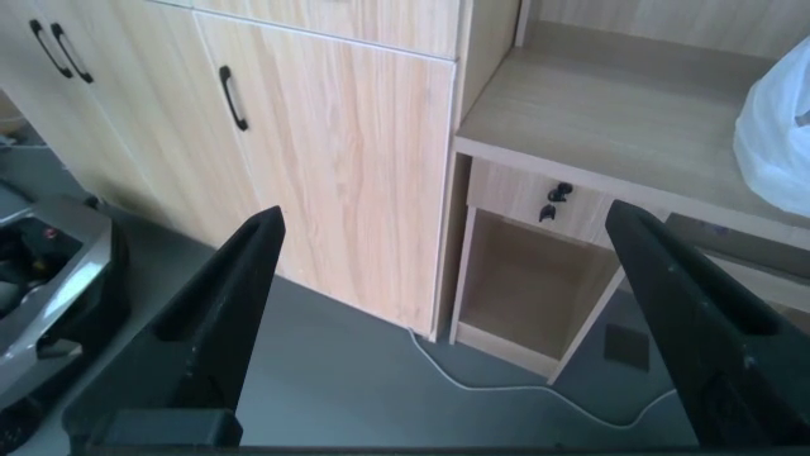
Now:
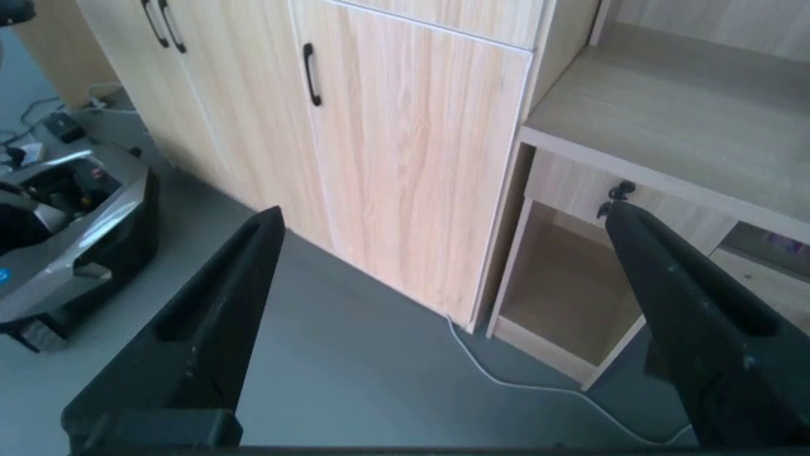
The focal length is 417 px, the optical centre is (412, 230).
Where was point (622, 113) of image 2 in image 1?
[552, 114]
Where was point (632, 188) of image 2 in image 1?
[569, 189]
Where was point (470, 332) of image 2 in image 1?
[432, 341]
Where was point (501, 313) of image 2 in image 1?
[461, 319]
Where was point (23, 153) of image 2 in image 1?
out of view
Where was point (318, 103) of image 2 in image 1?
[244, 127]
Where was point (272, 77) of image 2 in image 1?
[192, 103]
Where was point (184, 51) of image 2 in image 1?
[90, 81]
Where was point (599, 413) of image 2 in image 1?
[566, 405]
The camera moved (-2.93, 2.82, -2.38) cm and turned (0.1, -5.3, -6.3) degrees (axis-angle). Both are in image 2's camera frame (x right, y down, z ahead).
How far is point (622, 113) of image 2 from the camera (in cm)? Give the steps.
In image 1: (552, 114)
Lens distortion: small
With the camera's turn undone = (552, 114) rotated by (-0.1, 5.3, 6.3) degrees = (609, 129)
Parallax in y = 129 - 113 = 16 px
Pixels from centre = 129 - 230 = -101 px
Depth = (focal length * move down - pixels from centre * move ahead) / parallax = (417 * 2.82 - (-101) * (-2.38)) / 16 = (1175.94 - 240.38) / 16 = 935.56 / 16 = 58.5 cm
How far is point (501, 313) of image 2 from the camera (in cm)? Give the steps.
In image 1: (461, 319)
Lens distortion: small
With the camera's turn undone = (461, 319) rotated by (-0.1, 5.3, 6.3) degrees = (490, 328)
Parallax in y = 328 - 313 = 15 px
Pixels from centre = 328 - 230 = 98 px
Depth = (focal length * move down - pixels from centre * move ahead) / parallax = (417 * 2.82 - 98 * (-2.38)) / 15 = (1175.94 - (-233.24)) / 15 = 1409.18 / 15 = 93.9 cm
